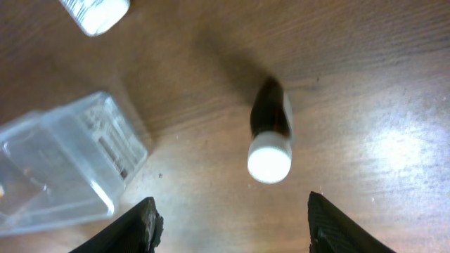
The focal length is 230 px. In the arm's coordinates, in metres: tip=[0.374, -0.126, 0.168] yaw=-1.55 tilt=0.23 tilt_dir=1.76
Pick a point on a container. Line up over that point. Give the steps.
Container: pixel (74, 151)
Going straight down, the gripper lands at: (254, 104)
Gap right in the image ≈ -0.166 m
Gap up in the image ≈ -0.047 m
Image right, in the arm's axes = (cos(yaw), sin(yaw)) = (cos(-1.55), sin(-1.55)) = (0.021, -1.000)
Image up, in the arm's axes = (-sin(yaw), cos(yaw)) = (1.000, 0.021)
Move = gap right × image right + gap up × image up = -0.166 × (0.021, -1.000) + (-0.047) × (1.000, 0.021) = (-0.050, 0.165) m
New position = tip + move = (0.374, -0.126) + (-0.050, 0.165) = (0.324, 0.039) m
Distance to move = √((-0.050)² + 0.165²) = 0.172 m
Already lined up (within 0.02 m)? 0.172 ≥ 0.02, so no
